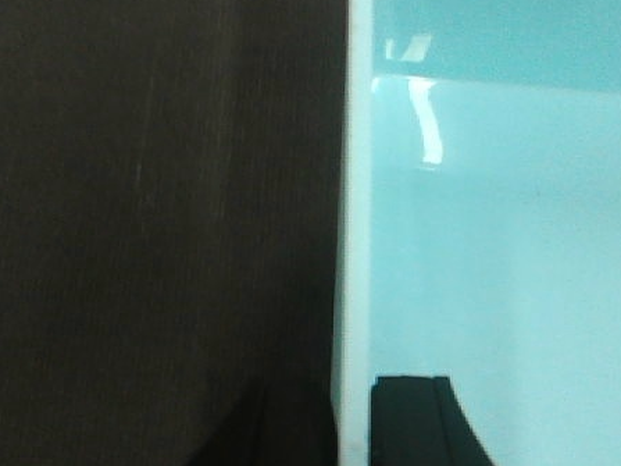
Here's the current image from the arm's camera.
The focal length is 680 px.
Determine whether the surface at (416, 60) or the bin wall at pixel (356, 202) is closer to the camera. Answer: the bin wall at pixel (356, 202)
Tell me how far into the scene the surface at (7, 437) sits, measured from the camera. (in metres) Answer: 0.236 m
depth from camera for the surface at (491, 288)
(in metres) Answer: 0.209 m
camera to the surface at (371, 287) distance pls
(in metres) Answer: 0.216 m
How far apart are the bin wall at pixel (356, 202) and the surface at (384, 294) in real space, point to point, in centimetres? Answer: 10.8 cm
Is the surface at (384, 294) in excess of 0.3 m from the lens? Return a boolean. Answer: false
